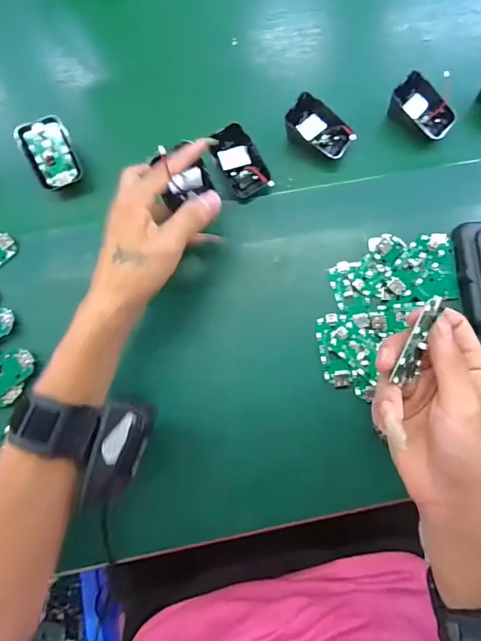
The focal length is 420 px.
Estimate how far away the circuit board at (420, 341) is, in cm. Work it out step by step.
Edge pixels: (440, 296), (398, 386)
True size ≈ 6.6 cm
Size in pixels = √((440 - 398)² + (386 - 296)²) = 99 px
Depth = focal length · true size / size in pixels = 420 · 6.6 / 99 = 28.0 cm
